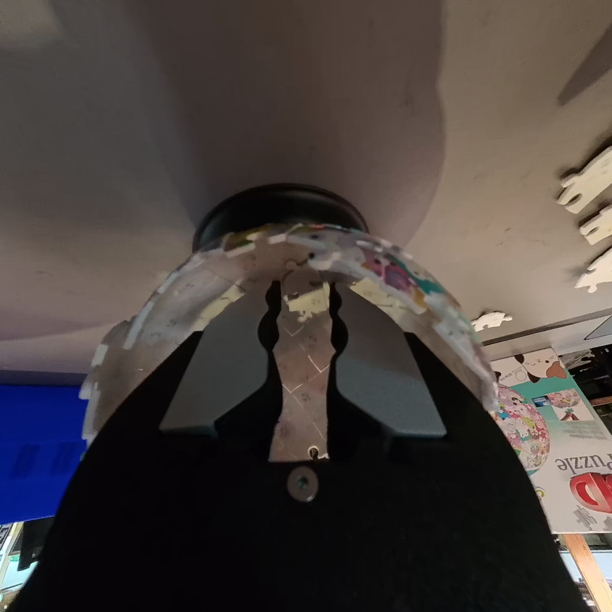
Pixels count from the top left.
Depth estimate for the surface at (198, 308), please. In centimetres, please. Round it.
10
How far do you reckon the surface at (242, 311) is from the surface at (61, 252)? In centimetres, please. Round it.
9
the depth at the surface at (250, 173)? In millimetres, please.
96
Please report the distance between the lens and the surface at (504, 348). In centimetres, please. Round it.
33
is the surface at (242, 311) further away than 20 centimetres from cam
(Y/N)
N
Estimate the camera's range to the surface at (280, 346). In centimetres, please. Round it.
16
